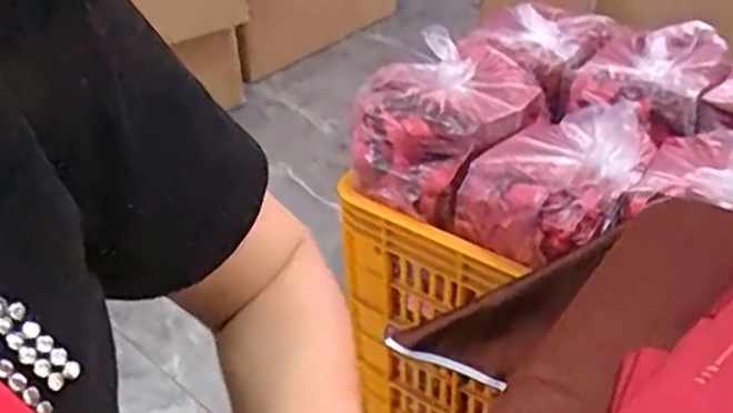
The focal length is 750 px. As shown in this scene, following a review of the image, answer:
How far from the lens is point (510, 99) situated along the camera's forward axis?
2.758 feet

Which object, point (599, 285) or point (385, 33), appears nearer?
point (599, 285)

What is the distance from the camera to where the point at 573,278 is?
0.76 meters

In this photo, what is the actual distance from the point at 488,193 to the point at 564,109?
0.21 metres

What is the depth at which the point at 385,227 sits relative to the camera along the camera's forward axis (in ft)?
2.69

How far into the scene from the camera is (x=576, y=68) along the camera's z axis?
0.90 meters

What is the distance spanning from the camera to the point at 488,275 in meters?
0.76

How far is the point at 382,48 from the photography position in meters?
2.29

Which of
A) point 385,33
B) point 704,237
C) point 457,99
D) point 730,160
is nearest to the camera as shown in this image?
point 704,237

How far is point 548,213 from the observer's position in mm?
672

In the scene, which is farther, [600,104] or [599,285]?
[600,104]

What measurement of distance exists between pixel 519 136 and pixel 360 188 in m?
0.18

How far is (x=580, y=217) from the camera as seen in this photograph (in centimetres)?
66.1

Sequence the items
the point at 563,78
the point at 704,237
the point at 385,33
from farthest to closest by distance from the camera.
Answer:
the point at 385,33 > the point at 563,78 > the point at 704,237

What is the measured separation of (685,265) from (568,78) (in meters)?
0.30

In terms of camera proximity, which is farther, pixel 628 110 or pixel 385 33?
pixel 385 33

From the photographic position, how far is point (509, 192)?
702 mm

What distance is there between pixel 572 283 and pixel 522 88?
0.774 ft

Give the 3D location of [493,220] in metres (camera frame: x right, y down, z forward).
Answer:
(0.123, 0.013, 0.728)

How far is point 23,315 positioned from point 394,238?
62.6 cm

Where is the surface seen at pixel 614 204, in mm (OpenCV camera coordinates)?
(221, -1, 669)

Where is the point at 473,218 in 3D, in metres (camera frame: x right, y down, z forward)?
(0.107, 0.012, 0.749)

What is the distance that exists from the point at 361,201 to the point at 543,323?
23.7 cm
